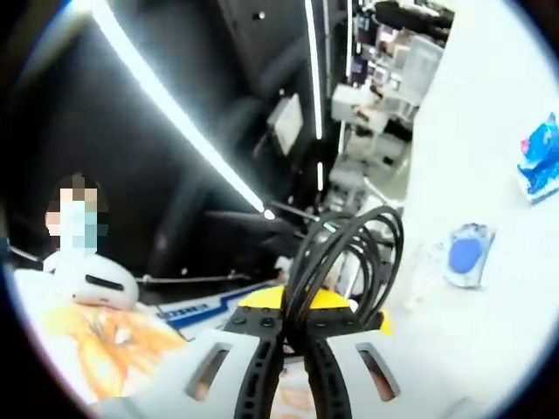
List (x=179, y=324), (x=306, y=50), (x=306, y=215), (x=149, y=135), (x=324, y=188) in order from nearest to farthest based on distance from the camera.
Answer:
(x=306, y=215)
(x=149, y=135)
(x=179, y=324)
(x=306, y=50)
(x=324, y=188)

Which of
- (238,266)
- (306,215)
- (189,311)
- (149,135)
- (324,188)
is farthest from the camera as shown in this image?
(324,188)

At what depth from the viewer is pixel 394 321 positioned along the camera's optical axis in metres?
0.41

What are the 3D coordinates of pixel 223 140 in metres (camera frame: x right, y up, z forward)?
(-1.011, 0.971, 2.563)

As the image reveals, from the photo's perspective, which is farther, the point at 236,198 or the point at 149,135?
the point at 236,198

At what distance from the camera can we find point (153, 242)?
7.394ft

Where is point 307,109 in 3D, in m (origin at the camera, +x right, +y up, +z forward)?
(0.441, 2.320, 4.112)

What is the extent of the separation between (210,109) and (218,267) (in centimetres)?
323.8

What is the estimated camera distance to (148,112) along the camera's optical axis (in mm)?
1465

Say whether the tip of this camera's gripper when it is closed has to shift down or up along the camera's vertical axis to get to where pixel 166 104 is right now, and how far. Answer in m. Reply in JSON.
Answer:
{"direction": "up", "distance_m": 1.017}

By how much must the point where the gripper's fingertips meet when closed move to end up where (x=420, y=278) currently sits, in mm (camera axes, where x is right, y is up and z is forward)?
(360, -156, 272)

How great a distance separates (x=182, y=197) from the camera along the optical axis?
2.42 meters

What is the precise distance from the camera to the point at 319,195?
18.965ft

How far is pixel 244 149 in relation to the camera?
3.02 m

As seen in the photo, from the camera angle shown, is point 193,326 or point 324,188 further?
point 324,188

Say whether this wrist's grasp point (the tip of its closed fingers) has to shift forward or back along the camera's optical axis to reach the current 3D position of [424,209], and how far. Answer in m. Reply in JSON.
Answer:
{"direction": "forward", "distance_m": 0.405}

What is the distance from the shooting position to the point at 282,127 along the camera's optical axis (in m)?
3.33

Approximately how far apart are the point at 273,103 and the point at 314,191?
3127 mm

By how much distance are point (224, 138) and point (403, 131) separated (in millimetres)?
3196

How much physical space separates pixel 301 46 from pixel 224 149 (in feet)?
8.92

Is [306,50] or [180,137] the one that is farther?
[306,50]

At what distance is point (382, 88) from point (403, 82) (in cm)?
219.9

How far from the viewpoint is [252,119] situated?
2870 millimetres

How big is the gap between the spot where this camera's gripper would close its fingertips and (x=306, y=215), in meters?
0.83

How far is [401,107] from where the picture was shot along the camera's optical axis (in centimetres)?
227.9

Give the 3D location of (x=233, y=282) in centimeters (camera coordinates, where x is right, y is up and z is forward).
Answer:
(-141.6, -197.5, 421.7)

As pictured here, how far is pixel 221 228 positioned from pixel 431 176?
3481 mm
